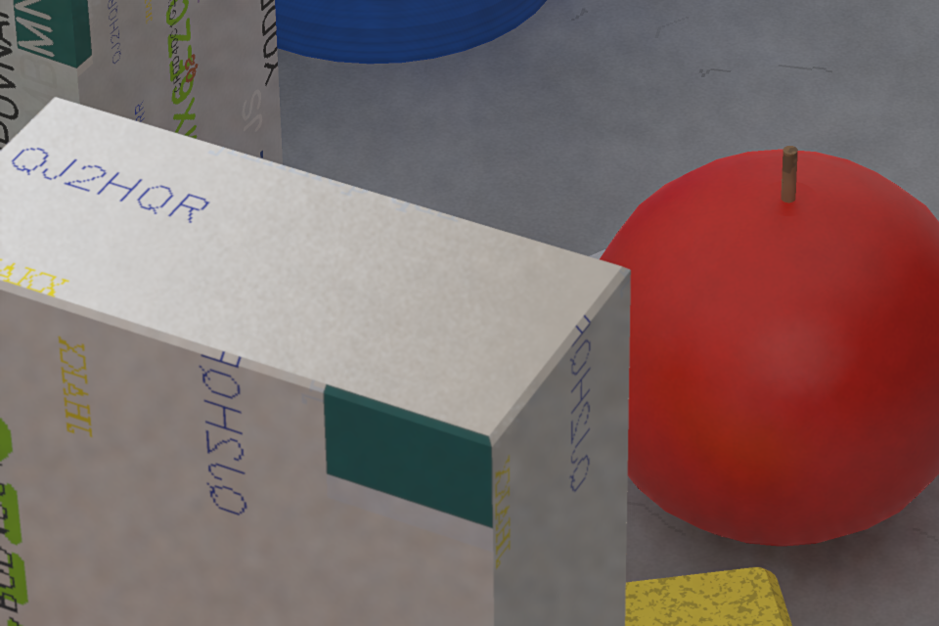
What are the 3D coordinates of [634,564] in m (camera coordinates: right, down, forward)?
(0.029, 0.044, 0.737)

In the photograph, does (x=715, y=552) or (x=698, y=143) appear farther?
(x=698, y=143)

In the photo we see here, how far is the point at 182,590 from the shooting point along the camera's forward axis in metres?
0.530

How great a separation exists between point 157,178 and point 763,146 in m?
0.320

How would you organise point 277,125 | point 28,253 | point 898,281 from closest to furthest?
point 28,253
point 898,281
point 277,125

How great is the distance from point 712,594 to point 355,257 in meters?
0.186

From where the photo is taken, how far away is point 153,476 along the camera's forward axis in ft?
1.708

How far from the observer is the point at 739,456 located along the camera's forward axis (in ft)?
2.308

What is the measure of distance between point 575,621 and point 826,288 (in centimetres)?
17.8

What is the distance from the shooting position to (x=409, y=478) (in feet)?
1.638

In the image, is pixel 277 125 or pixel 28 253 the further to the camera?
pixel 277 125

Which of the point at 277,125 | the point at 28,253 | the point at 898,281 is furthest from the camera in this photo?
the point at 277,125

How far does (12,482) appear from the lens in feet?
1.752

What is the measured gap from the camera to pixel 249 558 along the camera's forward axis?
1.709ft

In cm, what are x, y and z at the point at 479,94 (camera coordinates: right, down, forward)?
(0.2, -4.4, 85.0)

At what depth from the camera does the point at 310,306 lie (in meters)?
0.509

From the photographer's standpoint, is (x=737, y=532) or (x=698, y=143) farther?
(x=698, y=143)

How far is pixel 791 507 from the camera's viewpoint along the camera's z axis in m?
0.710

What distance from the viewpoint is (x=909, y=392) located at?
70.4 cm

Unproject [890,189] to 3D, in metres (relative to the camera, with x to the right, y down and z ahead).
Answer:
(0.072, -0.021, 0.723)

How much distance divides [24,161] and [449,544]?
78 mm

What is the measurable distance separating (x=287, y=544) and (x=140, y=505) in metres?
0.021

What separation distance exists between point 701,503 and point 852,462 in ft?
0.091
